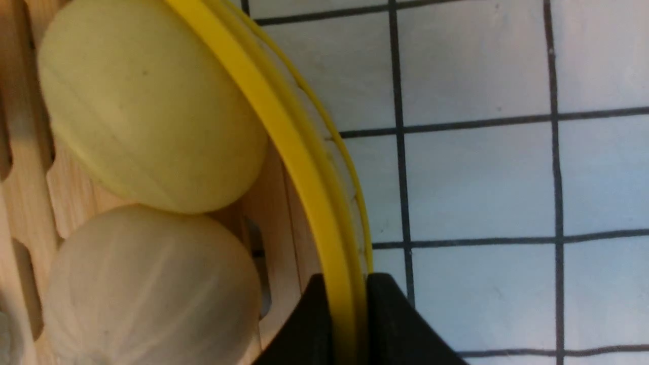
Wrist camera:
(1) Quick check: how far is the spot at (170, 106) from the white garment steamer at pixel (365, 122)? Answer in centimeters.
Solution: White garment steamer not found
(2) Find the steamer. Give the pixel, then the depth in centimeters.
Solution: (304, 152), 8 centimeters
(3) How far away from the viewer does the spot at (627, 91) sit? Answer in centimeters.
Solution: 14 centimeters
